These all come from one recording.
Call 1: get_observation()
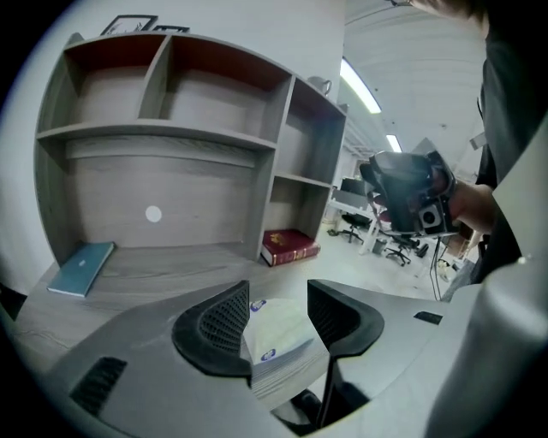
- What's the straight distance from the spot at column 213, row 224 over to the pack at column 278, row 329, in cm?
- approx. 35.3 cm
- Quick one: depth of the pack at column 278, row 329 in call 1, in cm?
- approx. 16.2 cm
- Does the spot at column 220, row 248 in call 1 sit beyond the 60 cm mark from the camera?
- no
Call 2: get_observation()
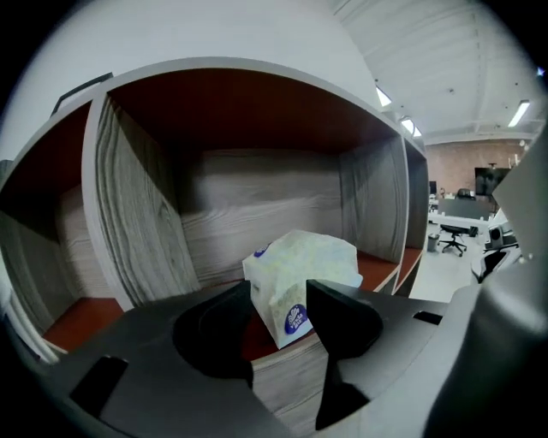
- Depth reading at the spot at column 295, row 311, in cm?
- approx. 9.2 cm
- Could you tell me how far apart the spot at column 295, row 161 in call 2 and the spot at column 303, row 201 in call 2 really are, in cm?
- approx. 7.2 cm
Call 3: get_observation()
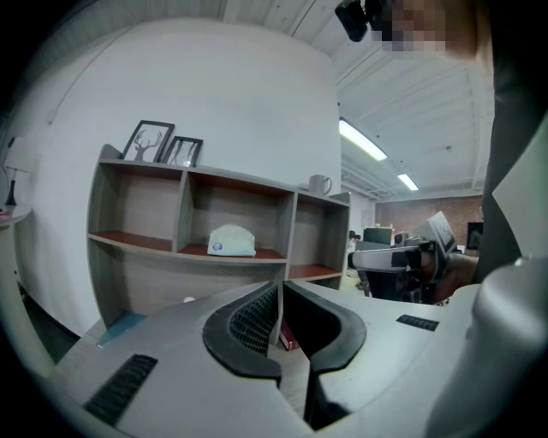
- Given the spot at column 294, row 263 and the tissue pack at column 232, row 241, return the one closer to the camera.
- the tissue pack at column 232, row 241
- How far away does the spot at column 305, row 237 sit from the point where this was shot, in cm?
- approx. 55.0 cm
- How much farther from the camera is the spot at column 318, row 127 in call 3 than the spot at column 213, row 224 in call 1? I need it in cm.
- 19.2 cm
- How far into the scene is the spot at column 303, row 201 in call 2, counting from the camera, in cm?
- approx. 22.5 cm
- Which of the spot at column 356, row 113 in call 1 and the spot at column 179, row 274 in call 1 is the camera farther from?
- the spot at column 356, row 113 in call 1
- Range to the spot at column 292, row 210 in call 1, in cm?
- approx. 55.5 cm
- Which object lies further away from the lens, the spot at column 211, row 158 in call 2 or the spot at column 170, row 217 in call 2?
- the spot at column 211, row 158 in call 2
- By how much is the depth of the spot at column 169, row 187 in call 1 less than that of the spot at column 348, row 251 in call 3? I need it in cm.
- 226.3 cm
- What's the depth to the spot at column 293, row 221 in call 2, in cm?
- approx. 22.2 cm
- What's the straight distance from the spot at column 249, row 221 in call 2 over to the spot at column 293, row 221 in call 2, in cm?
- approx. 7.5 cm
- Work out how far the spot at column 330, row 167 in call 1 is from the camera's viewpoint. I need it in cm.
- approx. 44.3 cm
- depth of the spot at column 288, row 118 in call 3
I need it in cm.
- approx. 52.9 cm
